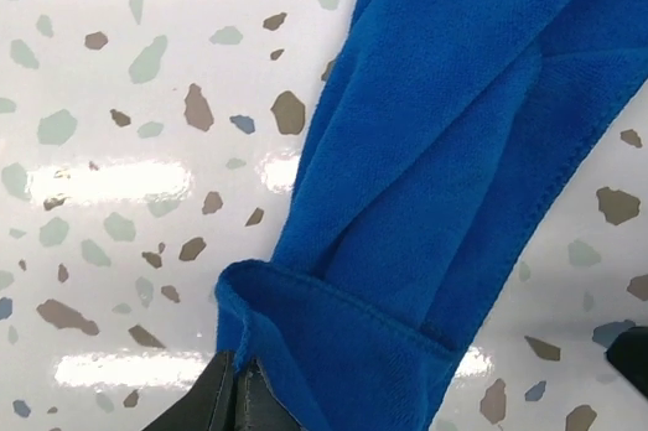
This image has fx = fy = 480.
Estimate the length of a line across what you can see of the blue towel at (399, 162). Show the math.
Actual size ~ 10.6 cm
Opposite edges: (316, 112), (526, 240)
Size in the image = sqrt((526 - 316)**2 + (240 - 112)**2) = 246 px
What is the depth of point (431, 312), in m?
0.207
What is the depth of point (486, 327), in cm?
21.7
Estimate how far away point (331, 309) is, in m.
0.190
